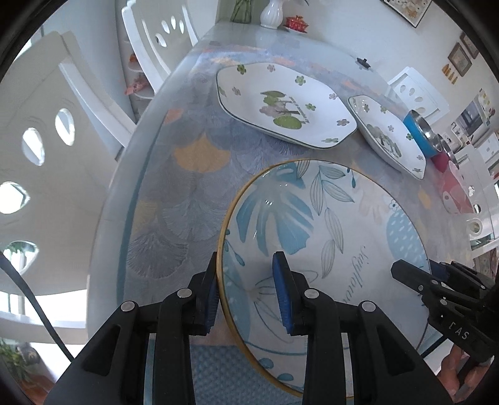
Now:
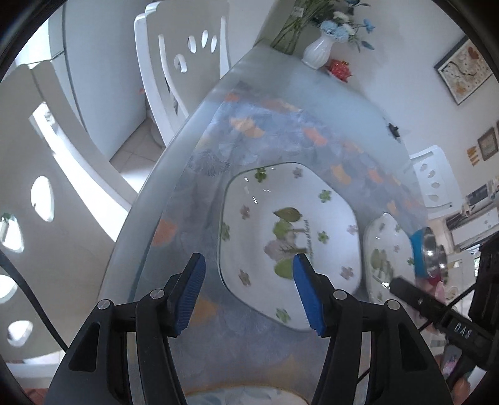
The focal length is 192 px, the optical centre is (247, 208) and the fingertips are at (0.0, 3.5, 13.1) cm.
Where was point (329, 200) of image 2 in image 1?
[305, 82]
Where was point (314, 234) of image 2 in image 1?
[302, 105]
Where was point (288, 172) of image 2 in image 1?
[264, 68]
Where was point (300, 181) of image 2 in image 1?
[275, 73]
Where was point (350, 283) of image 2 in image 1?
[346, 128]
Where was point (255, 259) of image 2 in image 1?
[253, 115]
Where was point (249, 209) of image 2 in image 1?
[239, 90]
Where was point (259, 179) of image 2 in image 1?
[241, 72]
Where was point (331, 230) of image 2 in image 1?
[316, 101]
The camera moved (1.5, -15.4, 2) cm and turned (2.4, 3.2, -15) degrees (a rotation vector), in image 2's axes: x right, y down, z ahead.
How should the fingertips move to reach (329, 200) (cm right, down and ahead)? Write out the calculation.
In image 1: (305, 82)
Lens distortion: too large to triangulate
Depth by eye ≈ 24.8 cm
Right of the camera ≈ 11.3 cm
Down from the camera ≈ -1.1 cm
Offset = (right, down, depth) − fingertips = (11.3, -1.1, 24.8) − (0.0, 3.5, 13.1) = (11.3, -4.6, 11.7) cm
Between the fingers? no
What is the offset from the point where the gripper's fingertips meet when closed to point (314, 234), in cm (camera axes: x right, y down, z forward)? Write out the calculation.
In image 1: (302, 105)
Lens distortion: too large to triangulate
Depth by eye ≈ 24.3 cm
Right of the camera ≈ 9.0 cm
Down from the camera ≈ 3.5 cm
Offset = (right, down, depth) − fingertips = (9.0, 3.5, 24.3) − (0.0, 3.5, 13.1) = (9.0, 0.0, 11.2) cm
Between the fingers? no
